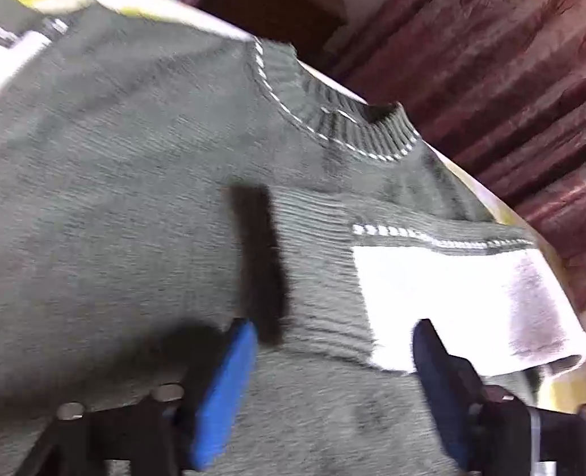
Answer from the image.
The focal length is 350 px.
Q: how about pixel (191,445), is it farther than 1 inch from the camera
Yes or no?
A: Yes
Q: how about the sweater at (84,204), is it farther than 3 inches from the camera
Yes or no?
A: Yes
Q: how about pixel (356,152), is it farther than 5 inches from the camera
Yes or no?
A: Yes
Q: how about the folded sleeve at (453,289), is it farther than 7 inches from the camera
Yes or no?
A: Yes
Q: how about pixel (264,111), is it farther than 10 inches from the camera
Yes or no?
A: No
